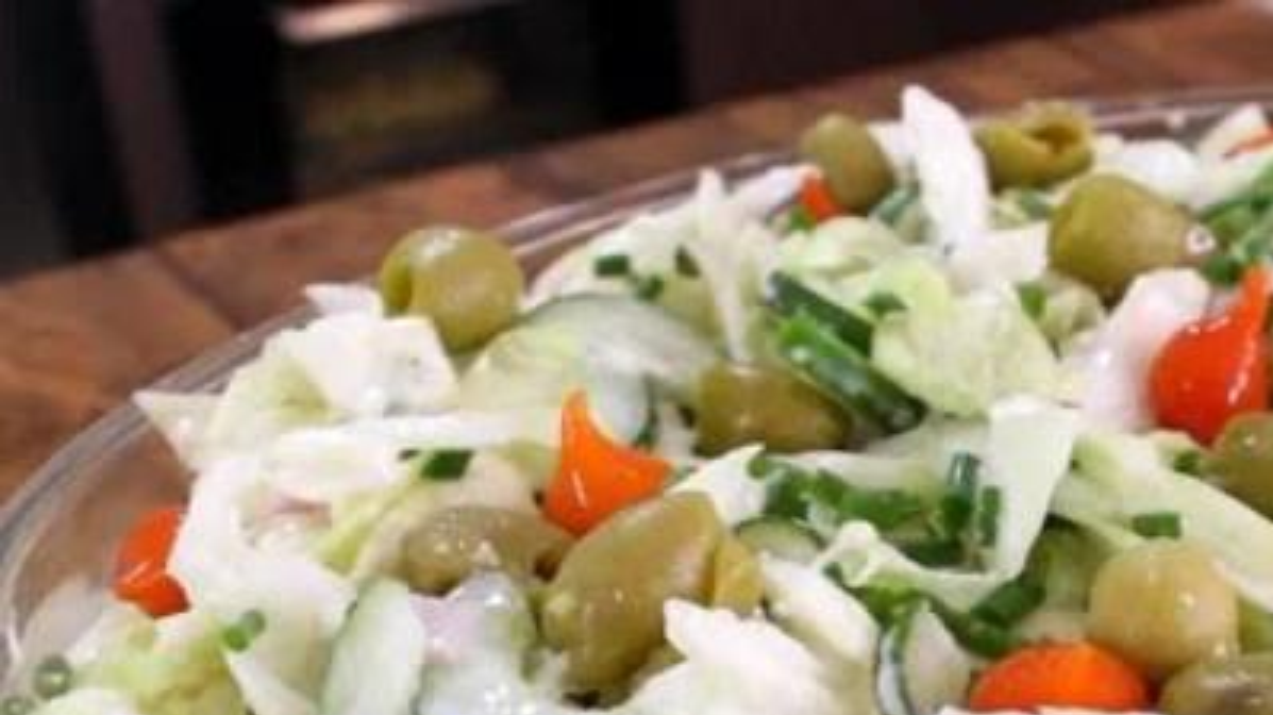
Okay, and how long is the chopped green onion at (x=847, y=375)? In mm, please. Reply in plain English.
About 22mm, I think.
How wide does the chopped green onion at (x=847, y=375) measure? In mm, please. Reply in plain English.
About 7mm.
